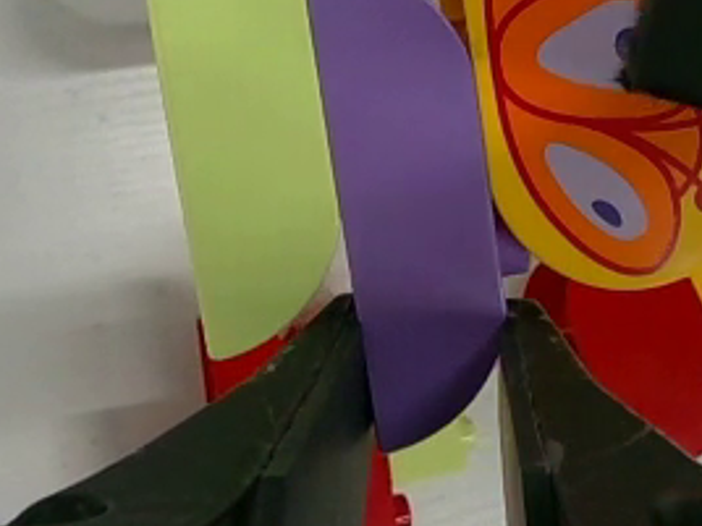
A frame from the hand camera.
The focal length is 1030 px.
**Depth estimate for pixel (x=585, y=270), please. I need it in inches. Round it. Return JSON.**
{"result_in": 5}

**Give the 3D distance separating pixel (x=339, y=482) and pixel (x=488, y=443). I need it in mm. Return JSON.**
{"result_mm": 175}

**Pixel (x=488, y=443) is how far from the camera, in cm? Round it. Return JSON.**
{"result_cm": 29}

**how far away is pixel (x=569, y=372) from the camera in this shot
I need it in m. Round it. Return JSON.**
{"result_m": 0.11}

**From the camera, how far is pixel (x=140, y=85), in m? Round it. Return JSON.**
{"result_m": 0.27}

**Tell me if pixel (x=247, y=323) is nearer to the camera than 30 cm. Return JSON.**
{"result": true}

